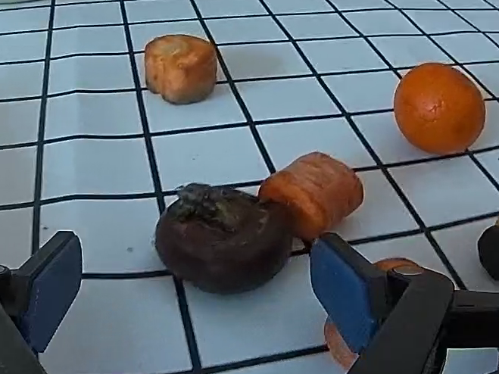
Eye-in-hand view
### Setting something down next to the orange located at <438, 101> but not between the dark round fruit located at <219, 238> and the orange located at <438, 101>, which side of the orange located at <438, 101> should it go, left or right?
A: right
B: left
A

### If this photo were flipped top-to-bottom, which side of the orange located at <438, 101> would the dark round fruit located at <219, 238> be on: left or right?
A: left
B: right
A

